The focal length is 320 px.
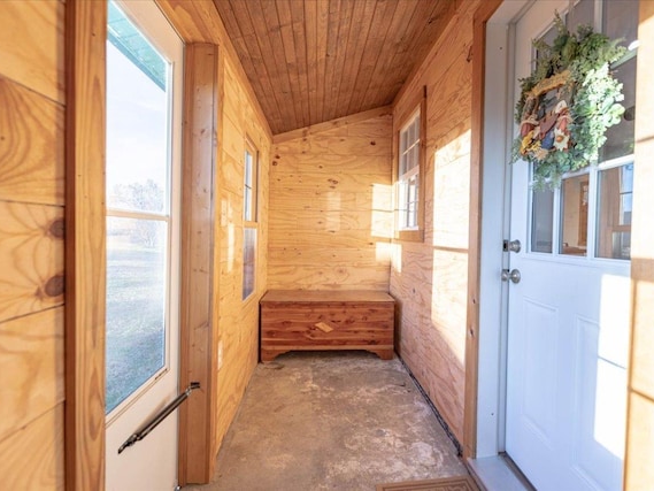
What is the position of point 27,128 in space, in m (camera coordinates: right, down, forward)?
(-0.55, -0.21, 0.61)

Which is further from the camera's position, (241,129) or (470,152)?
(241,129)

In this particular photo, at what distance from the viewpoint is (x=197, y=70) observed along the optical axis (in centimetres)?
149

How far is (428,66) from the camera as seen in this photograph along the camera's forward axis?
2370mm

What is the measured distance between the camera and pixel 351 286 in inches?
142

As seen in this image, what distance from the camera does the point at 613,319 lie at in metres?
1.02

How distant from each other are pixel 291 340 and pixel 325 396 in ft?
2.49

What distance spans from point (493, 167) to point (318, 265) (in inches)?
91.5

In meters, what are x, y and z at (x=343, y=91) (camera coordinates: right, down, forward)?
(0.15, -1.39, 2.87)

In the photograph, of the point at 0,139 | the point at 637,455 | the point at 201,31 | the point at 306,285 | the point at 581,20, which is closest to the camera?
the point at 0,139

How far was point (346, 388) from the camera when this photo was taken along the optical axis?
8.24ft

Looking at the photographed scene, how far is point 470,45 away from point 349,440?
7.63ft

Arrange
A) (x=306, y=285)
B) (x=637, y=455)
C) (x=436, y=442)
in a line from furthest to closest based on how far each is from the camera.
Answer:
1. (x=306, y=285)
2. (x=436, y=442)
3. (x=637, y=455)

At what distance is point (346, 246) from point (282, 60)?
79.6 inches

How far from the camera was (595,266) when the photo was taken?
3.56 ft

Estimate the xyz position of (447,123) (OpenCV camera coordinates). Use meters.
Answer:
(0.78, -0.78, 2.02)

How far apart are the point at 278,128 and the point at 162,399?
9.07ft

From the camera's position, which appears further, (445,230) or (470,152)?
(445,230)

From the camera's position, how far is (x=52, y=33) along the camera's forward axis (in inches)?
25.5

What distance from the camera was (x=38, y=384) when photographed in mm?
634

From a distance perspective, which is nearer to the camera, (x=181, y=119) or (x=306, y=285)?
(x=181, y=119)

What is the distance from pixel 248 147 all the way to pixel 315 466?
2187 mm

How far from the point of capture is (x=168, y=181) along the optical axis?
1378 millimetres
